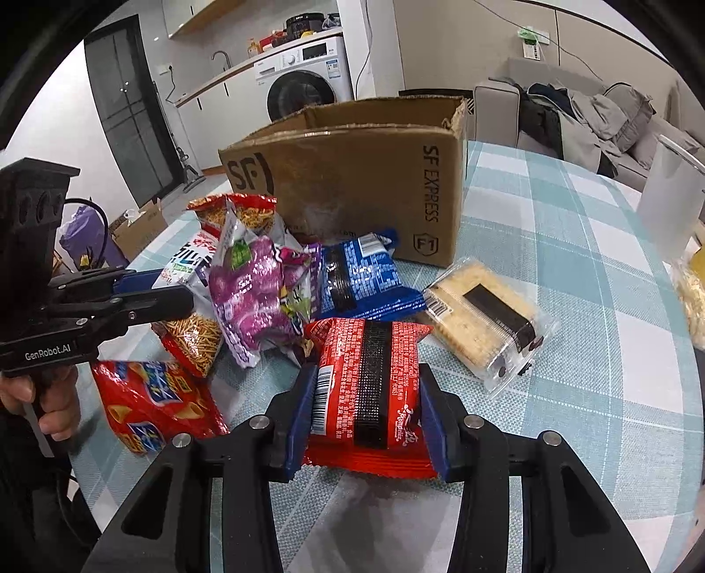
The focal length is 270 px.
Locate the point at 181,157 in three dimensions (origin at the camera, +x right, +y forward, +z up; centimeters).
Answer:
(-175.0, 184.9, 140.6)

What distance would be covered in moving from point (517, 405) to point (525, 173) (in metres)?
0.306

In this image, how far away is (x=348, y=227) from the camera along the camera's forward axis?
18.4 centimetres

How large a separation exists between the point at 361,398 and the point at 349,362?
0.016 metres

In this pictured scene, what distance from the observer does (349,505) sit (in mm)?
96

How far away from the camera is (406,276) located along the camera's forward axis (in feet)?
0.596

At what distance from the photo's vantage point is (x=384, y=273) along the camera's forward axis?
0.477 ft

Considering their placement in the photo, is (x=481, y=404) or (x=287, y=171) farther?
(x=287, y=171)

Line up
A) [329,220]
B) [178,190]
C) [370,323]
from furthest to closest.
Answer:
[178,190], [329,220], [370,323]

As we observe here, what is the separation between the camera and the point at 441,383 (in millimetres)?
129

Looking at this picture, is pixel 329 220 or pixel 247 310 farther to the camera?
pixel 329 220

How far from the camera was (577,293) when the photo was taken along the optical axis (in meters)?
0.150

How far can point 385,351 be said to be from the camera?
0.361 feet

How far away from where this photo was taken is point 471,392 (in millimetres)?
123

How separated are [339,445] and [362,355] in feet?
0.124

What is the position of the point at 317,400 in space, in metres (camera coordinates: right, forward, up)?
(-0.018, 0.098, -0.037)

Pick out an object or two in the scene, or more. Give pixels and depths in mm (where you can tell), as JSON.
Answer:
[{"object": "red snack packet", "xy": [370, 375], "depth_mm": 103}, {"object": "clear cracker pack", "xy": [485, 318]}, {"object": "teal checked cloth", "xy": [573, 265], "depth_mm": 167}, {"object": "purple bag", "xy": [260, 291], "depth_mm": 122}, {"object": "red chip bag", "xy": [150, 401]}, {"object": "blue packet", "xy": [361, 273], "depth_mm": 147}]

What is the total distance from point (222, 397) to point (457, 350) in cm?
13.6
